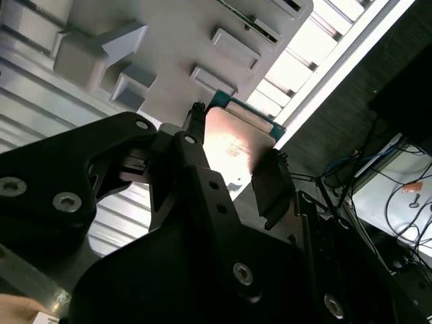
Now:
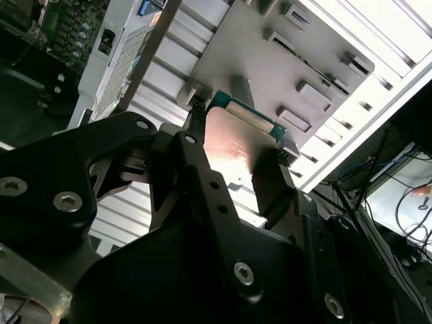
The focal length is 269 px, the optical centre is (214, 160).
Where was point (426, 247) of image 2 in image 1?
[419, 248]
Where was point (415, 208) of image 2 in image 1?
[405, 206]
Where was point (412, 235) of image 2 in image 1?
[403, 235]
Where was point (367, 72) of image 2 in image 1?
[299, 8]
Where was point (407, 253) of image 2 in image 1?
[398, 254]
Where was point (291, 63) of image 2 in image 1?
[199, 0]
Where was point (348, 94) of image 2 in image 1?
[277, 42]
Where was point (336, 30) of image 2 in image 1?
out of view
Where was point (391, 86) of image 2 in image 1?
[340, 36]
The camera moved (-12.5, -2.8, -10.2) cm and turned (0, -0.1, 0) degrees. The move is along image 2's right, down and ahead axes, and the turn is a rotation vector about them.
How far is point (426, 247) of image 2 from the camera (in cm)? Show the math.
In image 1: (419, 248)
Lens distortion: small
Corrected for the turn = (419, 248) rotated by (0, 0.1, 0) degrees = (420, 248)
Shift in x = 420 - 426 = -6 px, too small to triangulate
Depth by eye: about 166.0 cm
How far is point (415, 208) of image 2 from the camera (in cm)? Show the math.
In image 1: (405, 206)
Lens distortion: small
Corrected for the turn = (405, 206) rotated by (0, 0.1, 0) degrees = (406, 206)
Shift in x = 406 - 415 = -9 px, too small to triangulate
Depth by eye: about 145.8 cm
